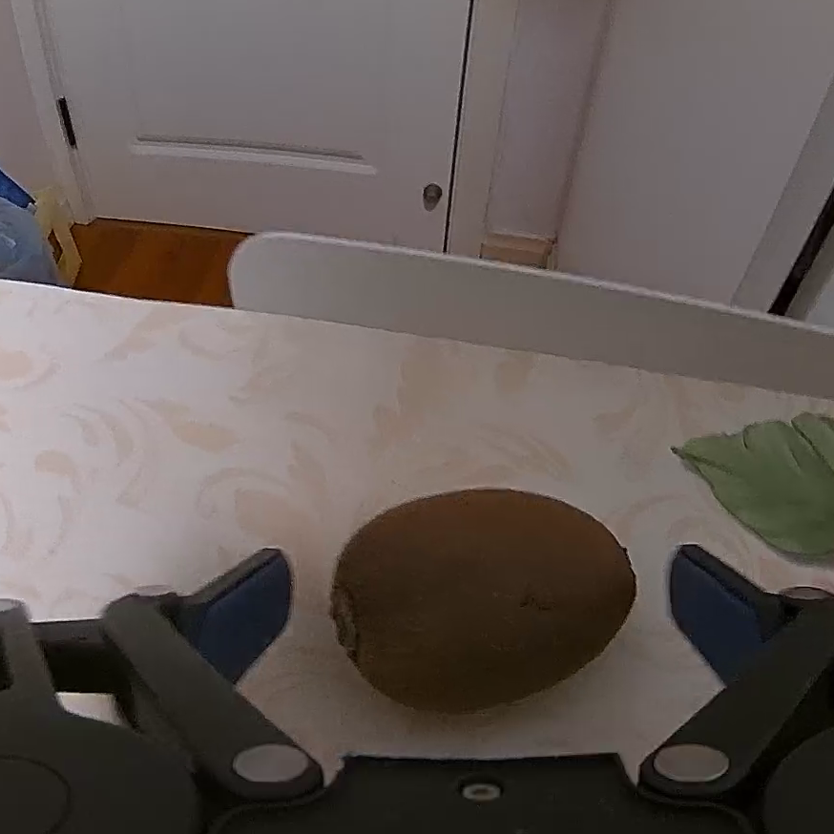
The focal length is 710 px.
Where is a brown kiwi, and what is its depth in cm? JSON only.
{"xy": [485, 600], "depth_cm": 13.8}
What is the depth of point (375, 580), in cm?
14.2
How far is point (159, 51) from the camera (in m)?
1.03
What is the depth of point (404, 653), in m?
0.14
